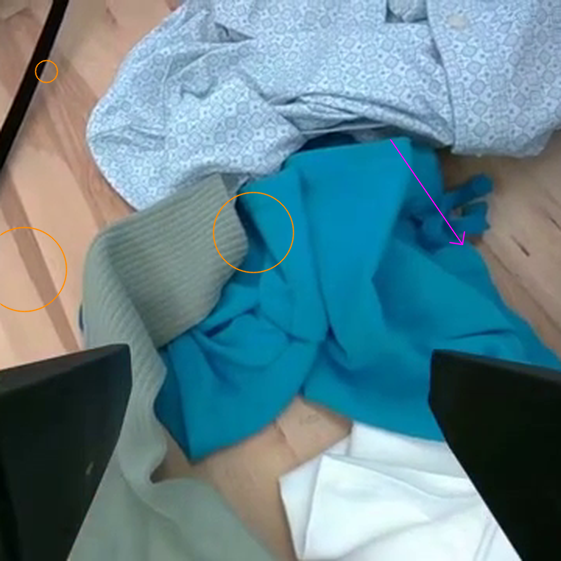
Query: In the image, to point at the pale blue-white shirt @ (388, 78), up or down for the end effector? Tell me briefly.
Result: Should be up.
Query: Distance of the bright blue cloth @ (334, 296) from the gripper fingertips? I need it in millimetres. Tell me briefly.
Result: 157 mm in a straight line.
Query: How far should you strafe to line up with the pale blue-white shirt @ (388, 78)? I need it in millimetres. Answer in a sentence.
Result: It's 52 mm to the right.
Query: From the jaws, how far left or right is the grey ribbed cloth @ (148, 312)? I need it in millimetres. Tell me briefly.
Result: Should be 62 mm to the left.
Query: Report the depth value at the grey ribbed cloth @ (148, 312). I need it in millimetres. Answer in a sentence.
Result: It's roughly 300 mm from the lens.
